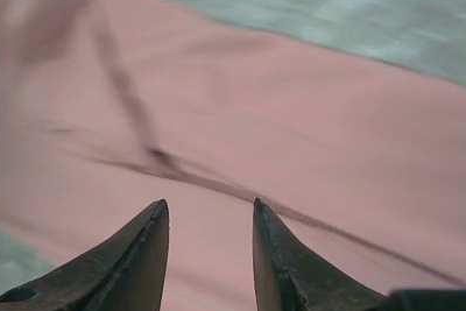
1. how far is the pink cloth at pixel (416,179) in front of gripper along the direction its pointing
8.4 centimetres
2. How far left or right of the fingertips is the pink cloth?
Right by 11.9 centimetres
